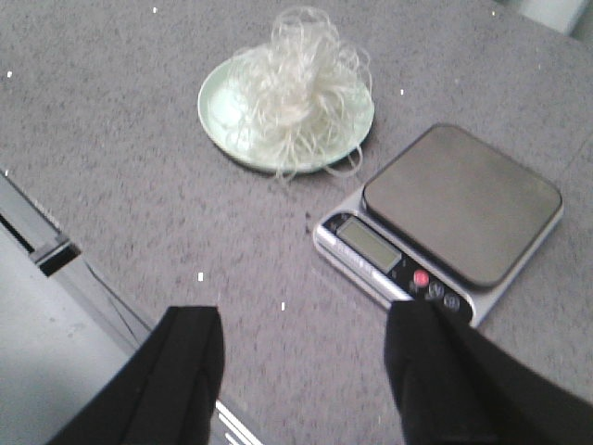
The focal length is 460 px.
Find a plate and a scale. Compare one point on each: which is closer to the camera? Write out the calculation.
Plate: pixel (219, 108), depth ≈ 48.2 cm
Scale: pixel (447, 222), depth ≈ 38.5 cm
Compare the depths: 38.5 < 48.2
Closer: scale
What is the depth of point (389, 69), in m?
0.554
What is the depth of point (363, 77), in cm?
54.3
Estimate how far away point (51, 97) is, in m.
0.490
